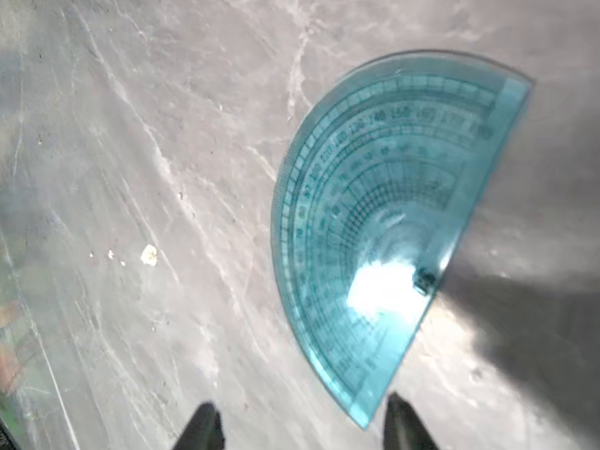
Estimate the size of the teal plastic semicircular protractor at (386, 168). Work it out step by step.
Real span ≈ 9.2 cm
Edges: (301, 350), (442, 51)
Apparent span = √((442 - 301)² + (350 - 51)²) = 331 px
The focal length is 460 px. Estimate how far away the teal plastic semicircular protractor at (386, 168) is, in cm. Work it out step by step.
Depth = focal length × real span / apparent span = 460 × 9.2 / 331 = 12.8 cm
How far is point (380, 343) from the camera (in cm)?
12.5
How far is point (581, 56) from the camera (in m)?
0.088
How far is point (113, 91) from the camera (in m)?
0.206
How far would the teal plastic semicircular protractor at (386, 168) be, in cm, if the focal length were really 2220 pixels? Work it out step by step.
Depth = focal length × real span / apparent span = 2220 × 9.2 / 331 = 61.7 cm
